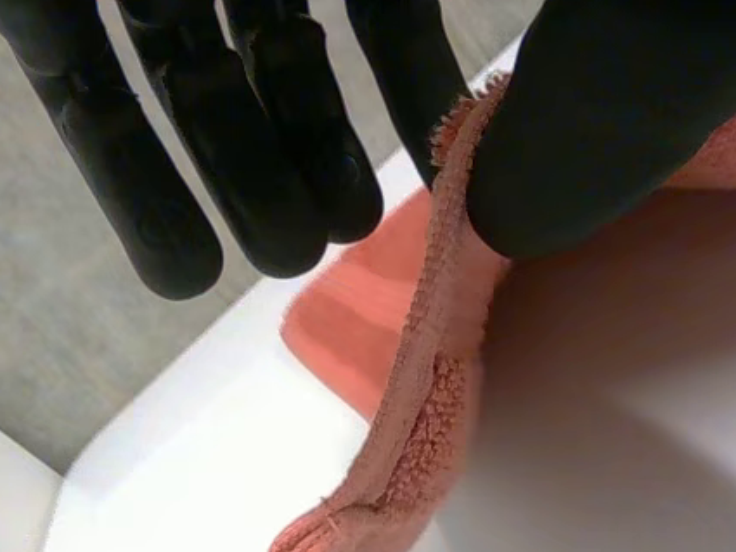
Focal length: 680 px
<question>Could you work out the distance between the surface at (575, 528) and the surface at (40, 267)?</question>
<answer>About 54.0cm, straight-line.</answer>
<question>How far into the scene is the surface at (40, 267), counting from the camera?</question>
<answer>Looks like 59.9cm.</answer>
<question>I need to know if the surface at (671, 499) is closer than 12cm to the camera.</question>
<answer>no</answer>
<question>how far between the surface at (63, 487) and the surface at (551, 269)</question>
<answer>Estimated: 49.9cm.</answer>
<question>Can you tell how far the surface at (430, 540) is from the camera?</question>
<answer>Around 23.2cm.</answer>
